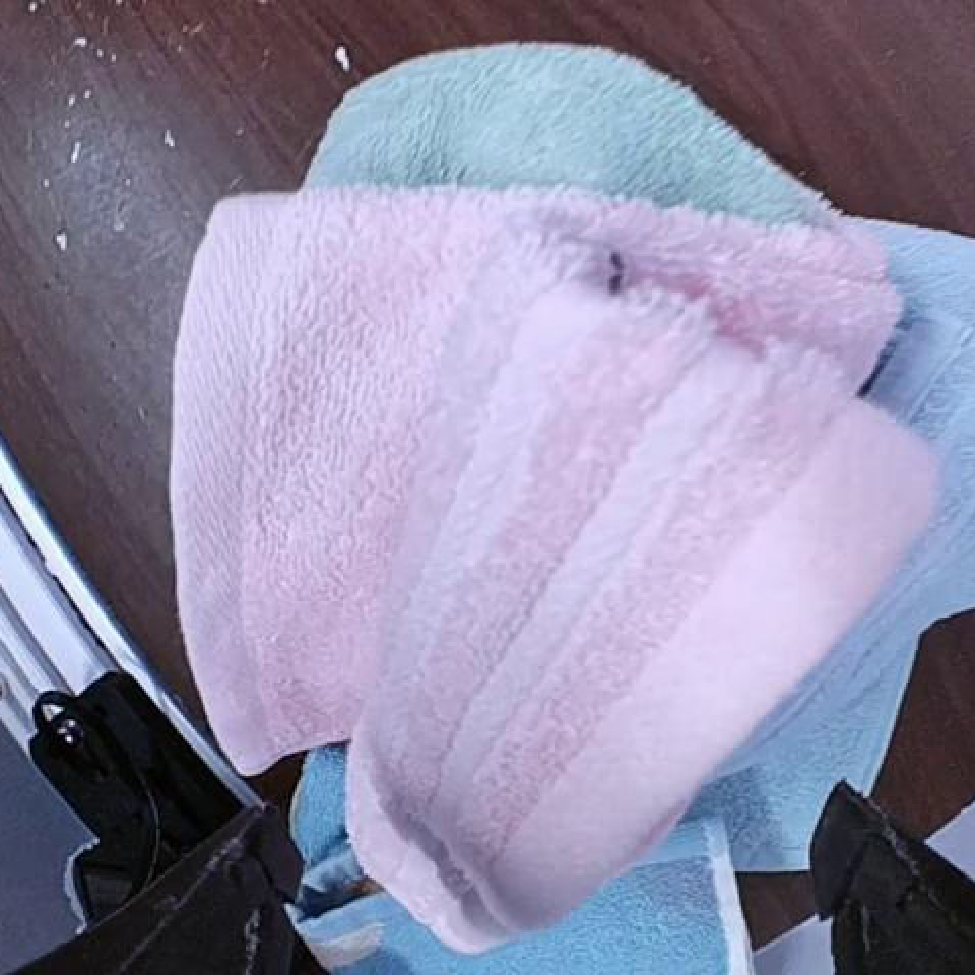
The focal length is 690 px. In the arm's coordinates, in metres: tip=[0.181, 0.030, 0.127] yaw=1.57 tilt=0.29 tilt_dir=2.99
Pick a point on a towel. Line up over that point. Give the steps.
Towel: at (445, 116)
Where the gripper would land: (540, 611)
Error right in the picture ≈ -0.018 m
Error up in the picture ≈ 0.126 m
Picture right, in the arm's axes = (cos(yaw), sin(yaw)) = (cos(1.57), sin(1.57)) = (0.001, 1.000)
Picture up, in the arm's axes = (-sin(yaw), cos(yaw)) = (-1.000, 0.001)
Move = error right × picture right + error up × picture up = -0.018 × (0.001, 1.000) + 0.126 × (-1.000, 0.001) = (-0.126, -0.018) m
Target = tip + move = (0.181, 0.030) + (-0.126, -0.018) = (0.055, 0.012) m
Distance to move = √((-0.126)² + (-0.018)²) = 0.127 m
Lined up to begin with (within 0.02 m)? 0.127 ≥ 0.02, so no
